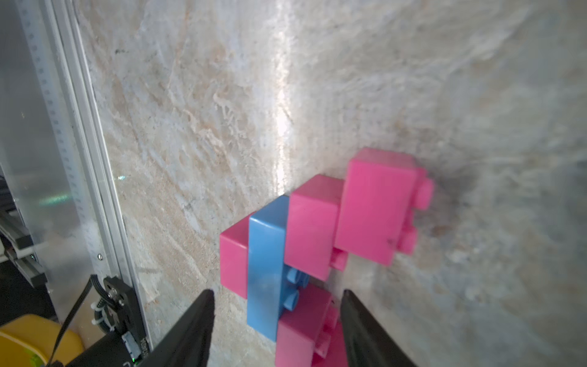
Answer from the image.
am i left of the pink brick at pixel <305, 328>
Yes or no?
yes

Before grasping the longer blue brick at pixel <265, 254>, what lateral and vertical alignment move is needed? Answer in cm. Round it. Answer in a sentence.
Relative to where the gripper currently aims, the longer blue brick at pixel <265, 254> lies 1 cm to the left and 2 cm up.

For this image, determine the depth of the longer blue brick at pixel <265, 254>. Answer in cm. Round it. Answer in a sentence.
Judging by eye, the longer blue brick at pixel <265, 254> is 9 cm from the camera.

